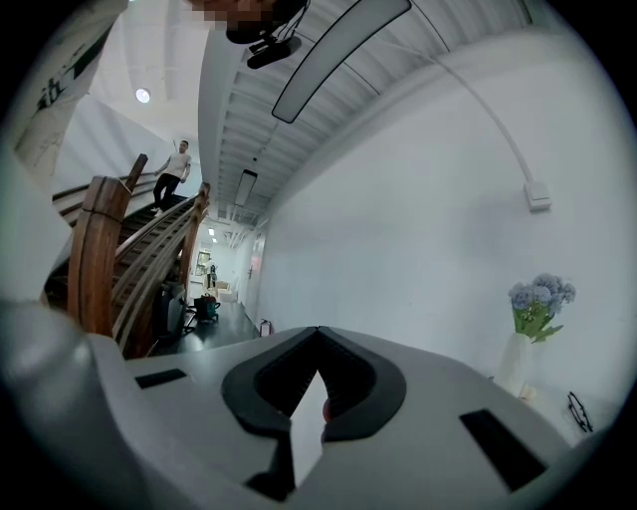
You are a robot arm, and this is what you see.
How far is it from pixel column 401, row 267 over to pixel column 250, row 211? Use cm. Return JSON. -> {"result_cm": 326.4}
distance from camera to pixel column 398, row 255? Use cm. Return JSON. -> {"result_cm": 64.1}
I need to know: is pixel column 450, row 290 over 26 cm from the camera? Return JSON. -> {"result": true}
What's the distance between pixel column 339, row 198 and pixel column 221, row 272? Use cm. Return JSON. -> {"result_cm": 396.8}
Give me the range from the camera to pixel column 250, row 211. Use cm. Return JSON. -> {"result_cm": 309.9}
